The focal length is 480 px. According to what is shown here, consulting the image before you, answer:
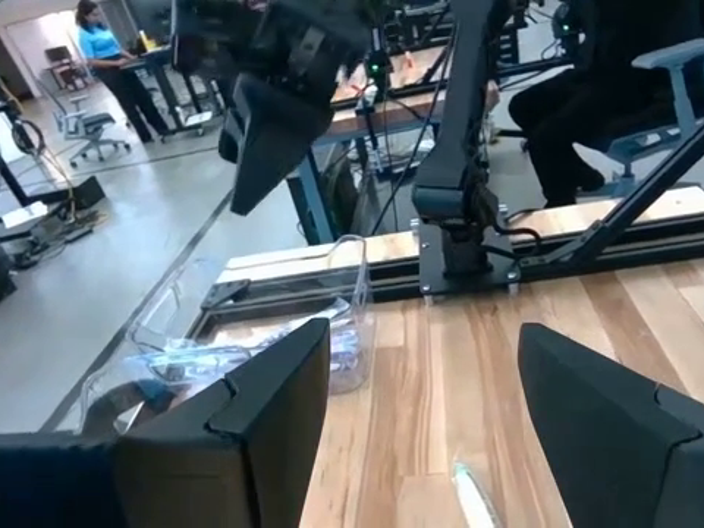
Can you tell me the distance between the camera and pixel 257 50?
29.4cm

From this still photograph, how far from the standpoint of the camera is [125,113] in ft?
17.88

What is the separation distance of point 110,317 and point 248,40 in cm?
265.0

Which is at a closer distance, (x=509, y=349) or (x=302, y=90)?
(x=302, y=90)

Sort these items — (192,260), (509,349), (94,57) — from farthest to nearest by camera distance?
1. (94,57)
2. (192,260)
3. (509,349)

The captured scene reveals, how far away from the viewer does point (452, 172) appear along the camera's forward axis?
52.4cm

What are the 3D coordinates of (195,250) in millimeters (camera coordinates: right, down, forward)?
(-979, -87, 3074)

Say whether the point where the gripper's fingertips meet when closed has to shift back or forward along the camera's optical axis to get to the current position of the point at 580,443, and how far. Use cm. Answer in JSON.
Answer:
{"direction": "back", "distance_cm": 3.1}

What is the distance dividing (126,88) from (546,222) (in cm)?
568.7

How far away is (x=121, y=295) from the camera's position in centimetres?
280.3

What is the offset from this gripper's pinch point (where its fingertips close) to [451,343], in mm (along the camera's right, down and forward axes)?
(95, 71, 426)

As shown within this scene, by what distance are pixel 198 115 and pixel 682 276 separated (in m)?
6.02

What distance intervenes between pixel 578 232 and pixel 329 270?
0.35 metres

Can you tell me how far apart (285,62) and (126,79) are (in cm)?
586.9

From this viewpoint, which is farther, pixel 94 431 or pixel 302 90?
pixel 94 431

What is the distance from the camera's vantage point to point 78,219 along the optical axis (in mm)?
4111

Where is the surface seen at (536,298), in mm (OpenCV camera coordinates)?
(224, 42, 563)

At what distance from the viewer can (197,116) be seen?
5.79 metres

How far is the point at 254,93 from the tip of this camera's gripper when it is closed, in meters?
0.23

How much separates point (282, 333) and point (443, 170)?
0.920ft

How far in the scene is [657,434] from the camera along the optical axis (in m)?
0.06

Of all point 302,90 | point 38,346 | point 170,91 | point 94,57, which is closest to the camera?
point 302,90

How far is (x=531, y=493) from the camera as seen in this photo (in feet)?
1.20

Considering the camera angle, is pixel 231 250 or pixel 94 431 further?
pixel 231 250

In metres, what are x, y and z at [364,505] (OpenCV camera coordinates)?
(0.011, 0.204, 0.398)

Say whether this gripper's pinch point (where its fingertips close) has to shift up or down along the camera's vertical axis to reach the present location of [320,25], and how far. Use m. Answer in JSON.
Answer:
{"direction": "up", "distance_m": 0.149}

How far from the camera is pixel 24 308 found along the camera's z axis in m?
2.97
